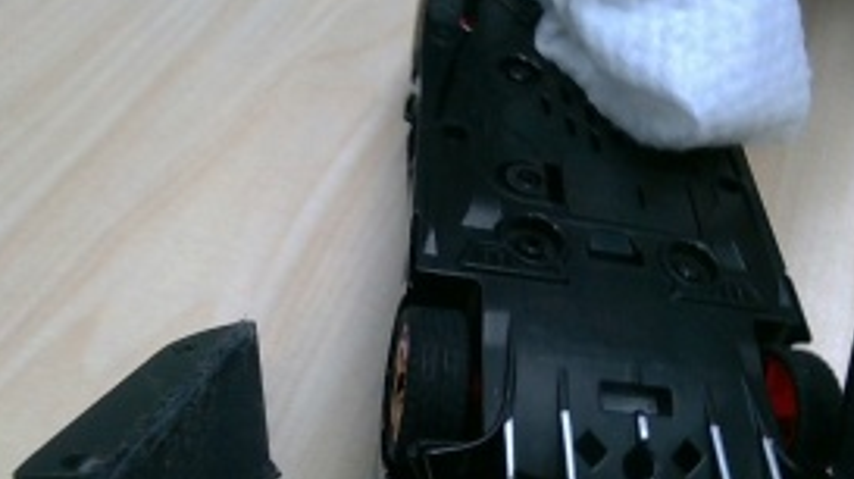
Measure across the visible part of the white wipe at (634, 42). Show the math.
Physical span ≈ 4.6 cm
Edges: (536, 42), (802, 42)
Span in pixels = 802 − 536 = 266 px
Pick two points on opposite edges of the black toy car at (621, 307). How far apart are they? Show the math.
Physical span ≈ 5.5 cm
Edges: (408, 285), (806, 327)
Span in pixels = √((806 − 408)² + (327 − 285)²) = 400 px
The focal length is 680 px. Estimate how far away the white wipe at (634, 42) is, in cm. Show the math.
Distance from the camera = focal length × physical span / span in pixels = 680 × 4.6 / 266 = 11.8 cm
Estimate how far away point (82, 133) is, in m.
0.174
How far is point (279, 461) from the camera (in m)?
0.128
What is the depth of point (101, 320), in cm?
14.5
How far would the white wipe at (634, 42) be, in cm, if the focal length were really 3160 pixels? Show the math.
Distance from the camera = focal length × physical span / span in pixels = 3160 × 4.6 / 266 = 54.6 cm
